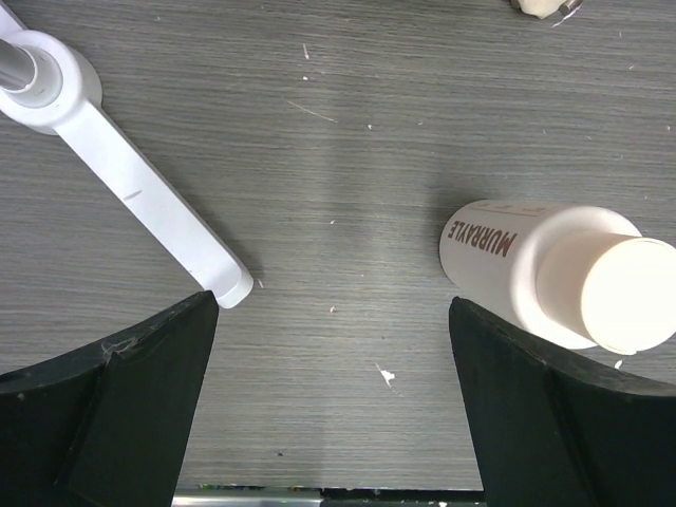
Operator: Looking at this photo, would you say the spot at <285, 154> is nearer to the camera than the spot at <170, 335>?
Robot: no
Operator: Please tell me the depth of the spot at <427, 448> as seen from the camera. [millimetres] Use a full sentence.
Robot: The z-distance from the camera to the spot at <427, 448> is 333 mm.
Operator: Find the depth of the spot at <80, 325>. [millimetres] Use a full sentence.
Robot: Along the camera's viewing axis, the spot at <80, 325> is 303 mm out.
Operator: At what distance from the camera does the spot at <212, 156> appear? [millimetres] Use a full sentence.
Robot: Looking through the camera, the spot at <212, 156> is about 290 mm away.
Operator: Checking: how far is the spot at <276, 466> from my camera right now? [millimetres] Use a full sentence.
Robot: The scene depth at the spot at <276, 466> is 329 mm.
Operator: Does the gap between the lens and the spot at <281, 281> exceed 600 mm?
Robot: no
